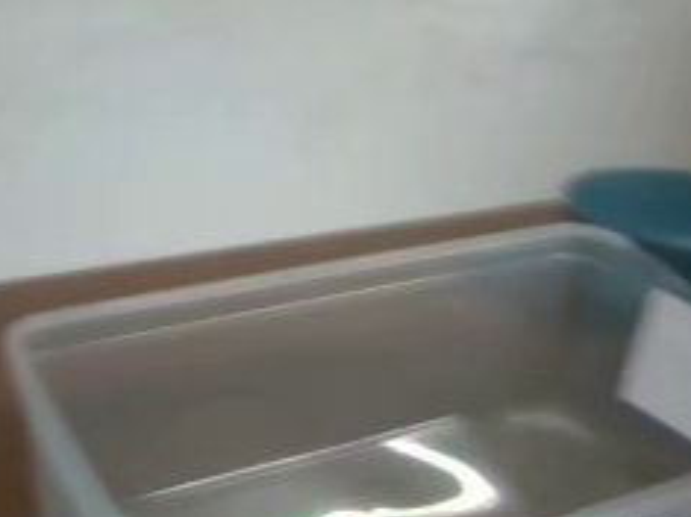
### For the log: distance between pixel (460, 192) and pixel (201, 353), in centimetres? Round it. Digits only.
46

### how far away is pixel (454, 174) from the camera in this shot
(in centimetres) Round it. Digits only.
82

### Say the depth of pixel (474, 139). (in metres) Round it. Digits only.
0.81

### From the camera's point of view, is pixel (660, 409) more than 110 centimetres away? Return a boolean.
false

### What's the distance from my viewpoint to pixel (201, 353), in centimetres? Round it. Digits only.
41

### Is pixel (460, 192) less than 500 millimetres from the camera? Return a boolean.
false

